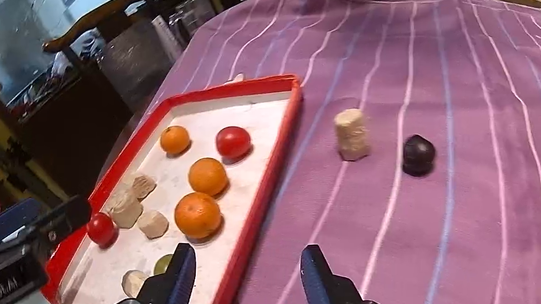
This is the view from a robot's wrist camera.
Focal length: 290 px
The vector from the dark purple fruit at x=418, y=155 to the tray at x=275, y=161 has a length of 109 mm.
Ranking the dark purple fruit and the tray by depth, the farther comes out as the tray.
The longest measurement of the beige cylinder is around 41 mm.
